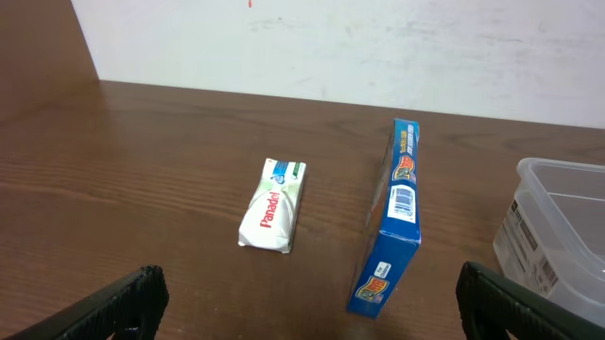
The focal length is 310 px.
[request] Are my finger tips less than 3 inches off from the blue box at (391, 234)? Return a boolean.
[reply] False
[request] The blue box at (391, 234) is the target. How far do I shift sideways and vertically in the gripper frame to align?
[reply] 2.2 inches to the right, 1.9 inches down
